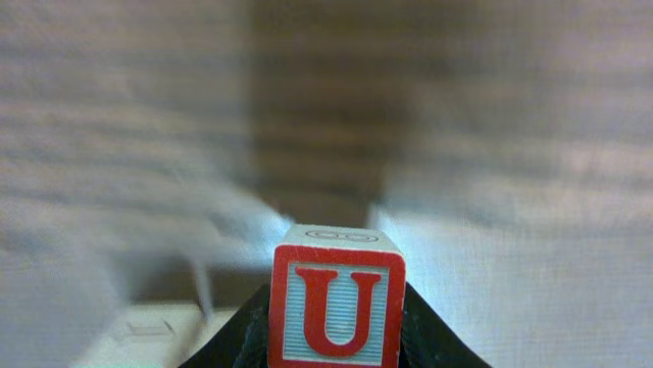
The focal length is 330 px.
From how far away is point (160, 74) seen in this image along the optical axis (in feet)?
0.342

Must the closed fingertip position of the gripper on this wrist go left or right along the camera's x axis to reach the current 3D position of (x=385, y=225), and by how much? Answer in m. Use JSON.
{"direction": "right", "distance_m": 0.021}

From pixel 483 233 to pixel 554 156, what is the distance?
0.116 feet

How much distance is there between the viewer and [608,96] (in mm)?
106

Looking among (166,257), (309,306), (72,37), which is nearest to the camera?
(309,306)

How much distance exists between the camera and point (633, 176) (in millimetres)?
114

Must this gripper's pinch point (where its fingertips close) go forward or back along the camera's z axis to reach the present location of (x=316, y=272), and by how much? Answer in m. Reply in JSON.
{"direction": "back", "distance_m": 0.022}

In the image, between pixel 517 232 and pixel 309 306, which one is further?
pixel 517 232

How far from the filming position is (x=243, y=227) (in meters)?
0.120

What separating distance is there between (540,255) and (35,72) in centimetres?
18.4

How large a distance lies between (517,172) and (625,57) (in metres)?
0.046

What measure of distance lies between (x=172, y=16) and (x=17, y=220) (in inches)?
3.69

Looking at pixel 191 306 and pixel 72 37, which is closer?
pixel 72 37

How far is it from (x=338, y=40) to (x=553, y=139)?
0.079 m

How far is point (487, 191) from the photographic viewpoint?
11.6 cm

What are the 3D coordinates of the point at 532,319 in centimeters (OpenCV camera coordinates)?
(8.2, 5.4, 13.2)

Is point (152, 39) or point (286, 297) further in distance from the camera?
point (152, 39)

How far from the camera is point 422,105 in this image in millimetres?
107

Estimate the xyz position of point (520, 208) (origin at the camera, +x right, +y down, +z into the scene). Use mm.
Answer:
(69, 9, 118)

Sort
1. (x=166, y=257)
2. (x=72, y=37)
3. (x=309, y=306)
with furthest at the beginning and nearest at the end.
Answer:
(x=166, y=257)
(x=72, y=37)
(x=309, y=306)

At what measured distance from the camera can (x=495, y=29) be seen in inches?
3.96

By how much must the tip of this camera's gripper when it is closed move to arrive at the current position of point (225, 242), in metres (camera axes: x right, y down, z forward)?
(-0.037, -0.012, 0.027)

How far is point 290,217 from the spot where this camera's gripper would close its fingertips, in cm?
3.5

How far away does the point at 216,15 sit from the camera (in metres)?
0.099

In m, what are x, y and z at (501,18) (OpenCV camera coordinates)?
(0.052, -0.050, 0.100)

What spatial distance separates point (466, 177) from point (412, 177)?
1.9 centimetres

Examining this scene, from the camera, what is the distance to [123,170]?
0.373ft
